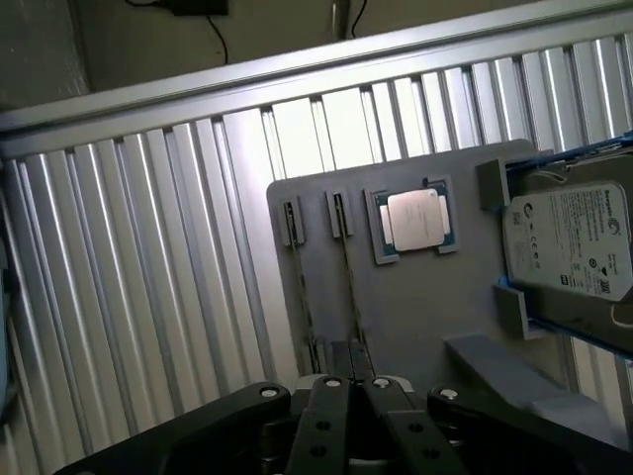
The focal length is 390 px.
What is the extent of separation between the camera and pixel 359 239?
0.300 metres

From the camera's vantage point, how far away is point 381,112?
304mm

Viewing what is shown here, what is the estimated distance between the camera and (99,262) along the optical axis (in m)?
0.311

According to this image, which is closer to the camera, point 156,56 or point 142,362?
point 142,362

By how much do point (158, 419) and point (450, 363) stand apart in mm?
238

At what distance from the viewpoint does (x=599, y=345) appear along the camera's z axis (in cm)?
20.9

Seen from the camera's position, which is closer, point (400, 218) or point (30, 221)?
point (400, 218)

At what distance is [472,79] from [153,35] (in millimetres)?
1112

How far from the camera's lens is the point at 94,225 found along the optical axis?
1.015 ft

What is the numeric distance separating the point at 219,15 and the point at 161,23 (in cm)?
16.9

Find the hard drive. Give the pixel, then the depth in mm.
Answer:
(570, 242), 218 mm

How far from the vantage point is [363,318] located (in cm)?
30.3

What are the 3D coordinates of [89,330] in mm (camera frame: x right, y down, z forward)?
(-183, 71, 312)

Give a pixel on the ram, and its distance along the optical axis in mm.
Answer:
[349,277], 299 mm

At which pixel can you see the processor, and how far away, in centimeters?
(415, 220), 28.6 centimeters

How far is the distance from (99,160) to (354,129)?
0.204m

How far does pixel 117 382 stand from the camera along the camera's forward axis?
0.314 m

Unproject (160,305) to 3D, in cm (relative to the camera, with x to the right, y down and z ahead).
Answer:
(-12.4, 5.1, 31.1)

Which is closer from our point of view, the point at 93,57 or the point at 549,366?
the point at 549,366

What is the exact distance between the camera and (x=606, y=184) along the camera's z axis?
0.185 metres
